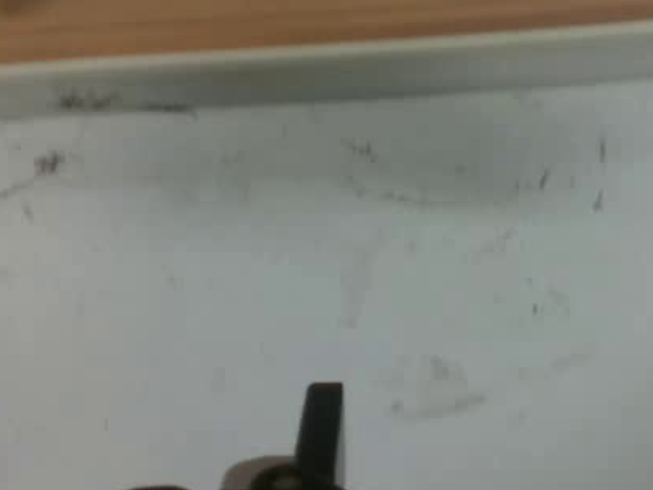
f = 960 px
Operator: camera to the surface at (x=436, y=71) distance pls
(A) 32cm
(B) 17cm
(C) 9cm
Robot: (A)
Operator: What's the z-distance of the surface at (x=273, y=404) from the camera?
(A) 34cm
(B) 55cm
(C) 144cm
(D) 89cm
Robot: (A)
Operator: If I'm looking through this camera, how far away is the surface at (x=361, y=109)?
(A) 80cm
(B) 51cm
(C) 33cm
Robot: (C)
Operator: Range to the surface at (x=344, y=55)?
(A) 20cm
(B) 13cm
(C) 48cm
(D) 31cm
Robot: (D)
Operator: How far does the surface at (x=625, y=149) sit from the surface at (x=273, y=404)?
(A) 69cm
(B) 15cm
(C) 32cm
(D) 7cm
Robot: (B)
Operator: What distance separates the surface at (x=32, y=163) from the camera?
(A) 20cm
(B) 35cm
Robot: (B)
